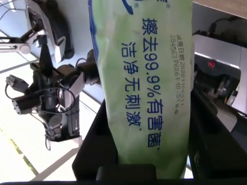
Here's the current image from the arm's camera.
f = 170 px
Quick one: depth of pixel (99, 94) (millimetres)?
2070 millimetres

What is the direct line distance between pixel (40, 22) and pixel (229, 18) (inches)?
67.3 inches

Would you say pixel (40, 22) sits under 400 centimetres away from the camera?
yes

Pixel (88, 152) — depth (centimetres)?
7.5 centimetres

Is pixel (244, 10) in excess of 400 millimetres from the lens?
no

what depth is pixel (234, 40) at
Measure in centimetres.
79.4 centimetres

